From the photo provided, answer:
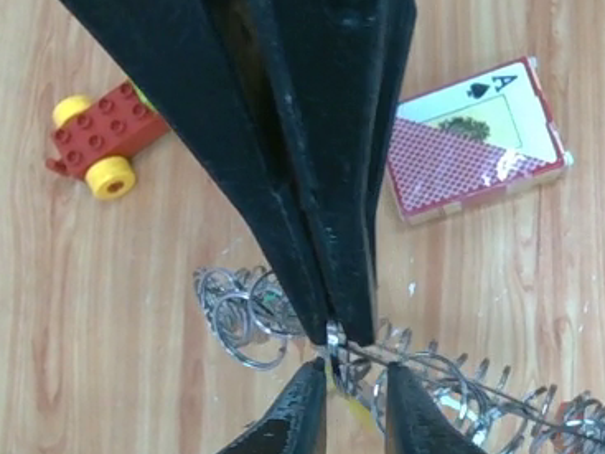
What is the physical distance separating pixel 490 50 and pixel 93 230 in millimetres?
263

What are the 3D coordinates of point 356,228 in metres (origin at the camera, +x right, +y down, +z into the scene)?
(0.010, 0.000, 0.130)

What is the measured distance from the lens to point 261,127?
0.119m

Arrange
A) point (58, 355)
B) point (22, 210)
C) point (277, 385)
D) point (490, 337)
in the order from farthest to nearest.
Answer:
point (22, 210), point (58, 355), point (277, 385), point (490, 337)

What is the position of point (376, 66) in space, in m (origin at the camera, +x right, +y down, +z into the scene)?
(0.011, -0.024, 0.110)

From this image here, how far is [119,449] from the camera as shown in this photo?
420mm

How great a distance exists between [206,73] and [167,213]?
1.122 feet

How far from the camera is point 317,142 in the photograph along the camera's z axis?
11.8 cm

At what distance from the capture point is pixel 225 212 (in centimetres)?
43.5

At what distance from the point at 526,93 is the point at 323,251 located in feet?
0.926

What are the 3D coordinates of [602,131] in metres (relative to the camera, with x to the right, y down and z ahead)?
(0.165, -0.053, 0.385)

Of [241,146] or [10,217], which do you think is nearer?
[241,146]

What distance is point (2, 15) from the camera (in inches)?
20.16

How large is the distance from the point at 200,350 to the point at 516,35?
258 millimetres

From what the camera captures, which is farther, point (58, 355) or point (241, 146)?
point (58, 355)

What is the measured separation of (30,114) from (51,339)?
14.9cm

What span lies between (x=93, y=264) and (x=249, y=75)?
0.361 meters

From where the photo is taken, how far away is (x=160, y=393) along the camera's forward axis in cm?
42.1

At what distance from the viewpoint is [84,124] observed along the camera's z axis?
43.9 centimetres

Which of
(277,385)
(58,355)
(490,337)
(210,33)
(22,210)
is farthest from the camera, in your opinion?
(22,210)

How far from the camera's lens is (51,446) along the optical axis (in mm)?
432

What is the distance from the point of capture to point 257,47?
114 mm
